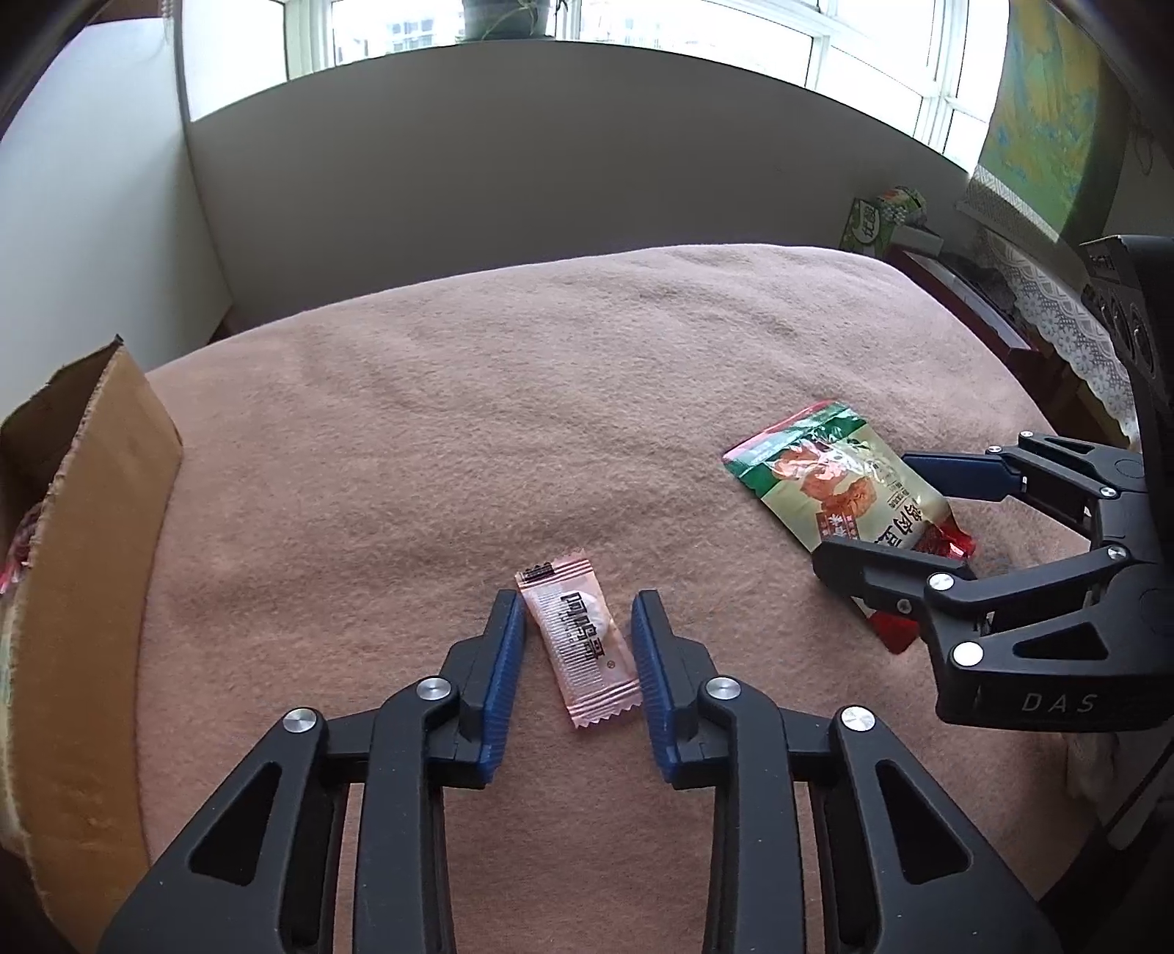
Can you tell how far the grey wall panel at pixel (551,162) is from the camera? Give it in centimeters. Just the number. 51.6
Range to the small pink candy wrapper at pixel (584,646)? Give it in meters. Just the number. 0.118
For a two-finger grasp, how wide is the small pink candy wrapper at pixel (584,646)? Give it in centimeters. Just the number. 2.0
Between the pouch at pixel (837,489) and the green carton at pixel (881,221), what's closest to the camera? pouch
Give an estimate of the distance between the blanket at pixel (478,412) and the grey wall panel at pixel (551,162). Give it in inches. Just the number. 21.7
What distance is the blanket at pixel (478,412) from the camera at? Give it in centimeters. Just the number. 17.0
